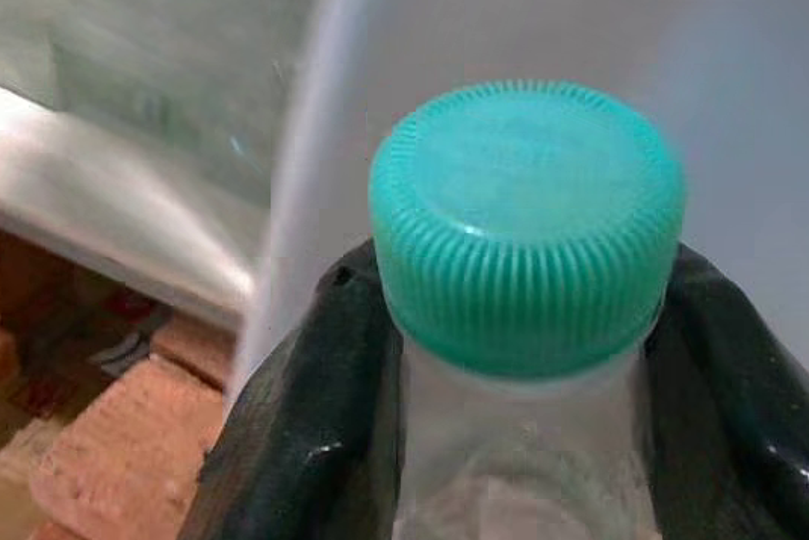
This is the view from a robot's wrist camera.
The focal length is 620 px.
required jaw opening for the teal ribbed cap at pixel 525,223 (mm): 34
camera range to the teal ribbed cap at pixel 525,223 (mm): 61
